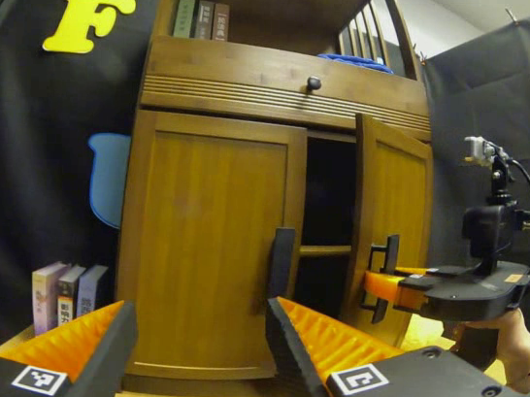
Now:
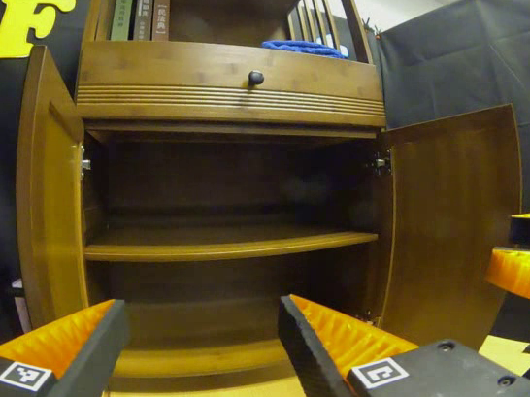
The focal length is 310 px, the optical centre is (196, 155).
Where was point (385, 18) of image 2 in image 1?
[431, 46]
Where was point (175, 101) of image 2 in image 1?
[237, 98]
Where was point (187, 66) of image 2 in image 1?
[250, 67]
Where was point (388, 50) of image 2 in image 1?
[433, 77]
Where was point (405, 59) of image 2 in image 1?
[449, 87]
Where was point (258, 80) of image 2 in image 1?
[316, 85]
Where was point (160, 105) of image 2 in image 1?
[223, 100]
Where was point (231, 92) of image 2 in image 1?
[290, 95]
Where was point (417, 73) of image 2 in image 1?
[461, 100]
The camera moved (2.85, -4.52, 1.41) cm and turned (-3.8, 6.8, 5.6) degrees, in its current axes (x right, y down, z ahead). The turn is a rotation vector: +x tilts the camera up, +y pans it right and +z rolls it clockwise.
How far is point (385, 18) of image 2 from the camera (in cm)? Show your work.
In image 1: (431, 46)
Lens distortion: too large to triangulate
Depth: about 164.2 cm
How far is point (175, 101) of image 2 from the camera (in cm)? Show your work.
In image 1: (237, 98)
Lens distortion: too large to triangulate
Depth: about 46.6 cm
